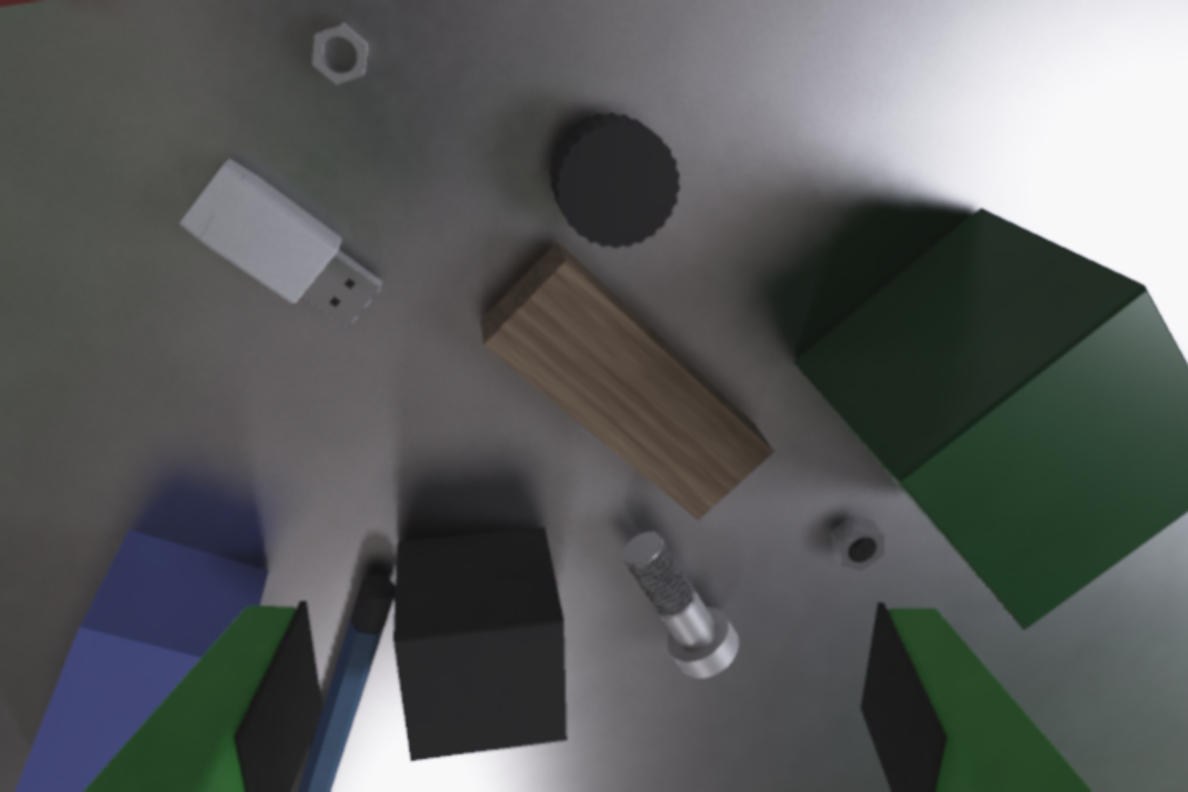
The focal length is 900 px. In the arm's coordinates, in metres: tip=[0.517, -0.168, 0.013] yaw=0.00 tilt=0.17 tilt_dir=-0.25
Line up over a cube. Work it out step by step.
Cube: pixel (479, 644)
Going straight down, the gripper lands at: (521, 352)
Offset right in the image ≈ -0.014 m
Offset up in the image ≈ -0.060 m
Image right, in the arm's axes = (cos(yaw), sin(yaw)) = (cos(0.00), sin(0.00)) = (1.000, 0.000)
Image up, in the arm's axes = (-sin(yaw), cos(yaw)) = (0.000, 1.000)
Move = offset right × image right + offset up × image up = -0.014 × (1.000, 0.000) + (-0.060) × (0.000, 1.000) = (-0.014, -0.060) m
New position = tip + move = (0.517, -0.168) + (-0.014, -0.060) = (0.503, -0.228) m
Length of the move = √((-0.014)² + (-0.060)²) = 0.062 m
Lined up to begin with (within 0.02 m)? 0.062 ≥ 0.02, so no
